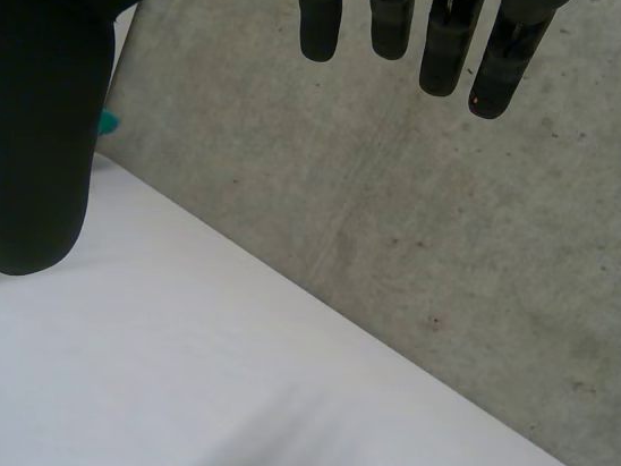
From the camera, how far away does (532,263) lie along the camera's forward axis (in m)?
0.63

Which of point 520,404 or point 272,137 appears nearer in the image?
point 520,404

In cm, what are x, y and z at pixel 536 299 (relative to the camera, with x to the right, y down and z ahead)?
(31.7, 9.4, 63.3)

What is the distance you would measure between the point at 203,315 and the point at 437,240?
0.36 meters

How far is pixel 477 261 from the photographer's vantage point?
660mm

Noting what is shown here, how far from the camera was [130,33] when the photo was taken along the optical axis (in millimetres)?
888

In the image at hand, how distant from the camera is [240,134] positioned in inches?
31.71

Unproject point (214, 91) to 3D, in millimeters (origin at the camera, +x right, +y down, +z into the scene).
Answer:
(-179, -265, 821)

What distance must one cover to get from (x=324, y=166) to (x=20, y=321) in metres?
0.49

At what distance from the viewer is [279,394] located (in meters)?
0.48

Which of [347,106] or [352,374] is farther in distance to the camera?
[347,106]

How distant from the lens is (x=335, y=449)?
43.9cm

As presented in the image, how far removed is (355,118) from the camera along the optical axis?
0.72 m

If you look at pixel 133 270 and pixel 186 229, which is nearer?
pixel 133 270

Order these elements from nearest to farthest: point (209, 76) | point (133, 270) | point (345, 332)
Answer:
point (133, 270) → point (345, 332) → point (209, 76)

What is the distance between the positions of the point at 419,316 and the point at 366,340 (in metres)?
0.09

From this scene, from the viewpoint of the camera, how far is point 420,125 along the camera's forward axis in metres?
0.68

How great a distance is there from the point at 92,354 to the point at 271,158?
1.544ft

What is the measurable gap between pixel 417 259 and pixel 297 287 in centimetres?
21.0

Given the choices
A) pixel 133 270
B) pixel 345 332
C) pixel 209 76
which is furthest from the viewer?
pixel 209 76

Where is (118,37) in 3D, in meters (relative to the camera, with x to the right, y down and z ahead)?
(-0.386, -0.392, 0.871)

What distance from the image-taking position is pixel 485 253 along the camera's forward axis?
0.66 metres

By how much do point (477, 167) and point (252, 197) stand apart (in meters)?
0.38
